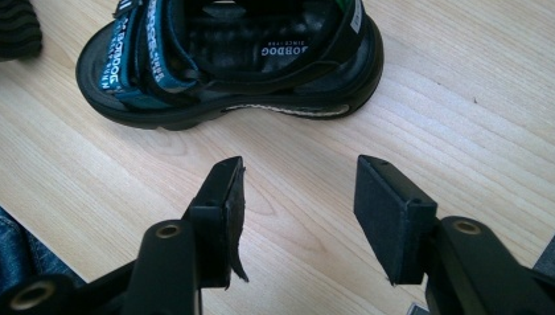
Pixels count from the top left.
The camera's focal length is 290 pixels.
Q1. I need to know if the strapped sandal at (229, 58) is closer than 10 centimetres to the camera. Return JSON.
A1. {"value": false}

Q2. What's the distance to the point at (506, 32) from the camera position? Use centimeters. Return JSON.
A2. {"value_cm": 18.1}

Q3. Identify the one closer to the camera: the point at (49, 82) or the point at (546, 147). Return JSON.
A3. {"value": "point at (546, 147)"}

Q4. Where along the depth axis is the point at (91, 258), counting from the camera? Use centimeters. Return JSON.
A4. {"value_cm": 20.6}

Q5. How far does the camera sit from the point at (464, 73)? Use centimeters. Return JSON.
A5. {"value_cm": 18.2}

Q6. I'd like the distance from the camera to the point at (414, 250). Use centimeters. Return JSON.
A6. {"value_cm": 7.3}

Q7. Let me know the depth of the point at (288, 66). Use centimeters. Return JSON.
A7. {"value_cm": 12.5}

